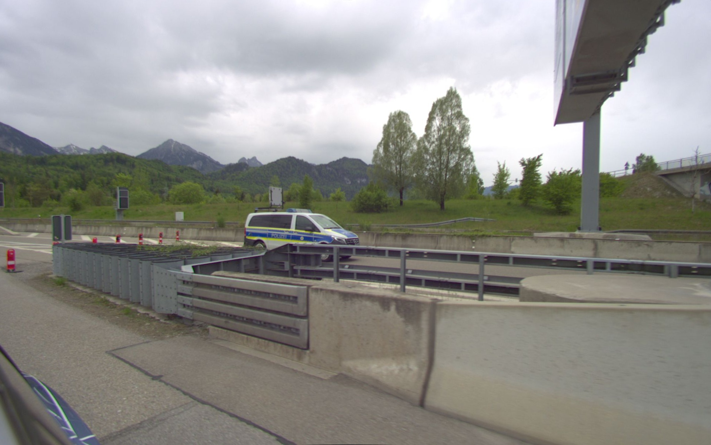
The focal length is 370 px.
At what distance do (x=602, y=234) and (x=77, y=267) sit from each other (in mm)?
19403

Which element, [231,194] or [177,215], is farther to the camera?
[231,194]

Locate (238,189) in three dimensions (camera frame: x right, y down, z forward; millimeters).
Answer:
(-18053, -4990, 59779)

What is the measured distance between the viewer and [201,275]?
6.53 m

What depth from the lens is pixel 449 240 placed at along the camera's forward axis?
19.0m

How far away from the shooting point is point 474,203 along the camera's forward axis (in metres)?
51.8

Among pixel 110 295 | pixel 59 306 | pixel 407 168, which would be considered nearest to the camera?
pixel 59 306

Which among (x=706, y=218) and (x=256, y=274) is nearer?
(x=256, y=274)

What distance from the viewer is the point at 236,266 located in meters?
7.21

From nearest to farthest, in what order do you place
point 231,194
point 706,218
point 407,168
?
point 706,218 < point 407,168 < point 231,194

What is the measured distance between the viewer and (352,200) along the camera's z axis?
5098 centimetres

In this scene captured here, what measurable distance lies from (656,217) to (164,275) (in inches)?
1721

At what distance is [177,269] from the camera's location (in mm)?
6260

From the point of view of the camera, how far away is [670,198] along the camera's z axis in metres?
46.9

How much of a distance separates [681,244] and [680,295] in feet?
49.8

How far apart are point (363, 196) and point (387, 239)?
28828 millimetres

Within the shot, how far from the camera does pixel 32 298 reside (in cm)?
778

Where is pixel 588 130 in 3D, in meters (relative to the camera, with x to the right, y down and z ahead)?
(10.94, -4.04, 16.92)

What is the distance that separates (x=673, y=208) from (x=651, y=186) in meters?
8.02

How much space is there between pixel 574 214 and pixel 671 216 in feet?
31.5

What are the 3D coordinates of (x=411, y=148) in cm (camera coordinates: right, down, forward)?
(890, -1014, 5318)

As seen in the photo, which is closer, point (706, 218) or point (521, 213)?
point (706, 218)

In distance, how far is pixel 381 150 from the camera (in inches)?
2037
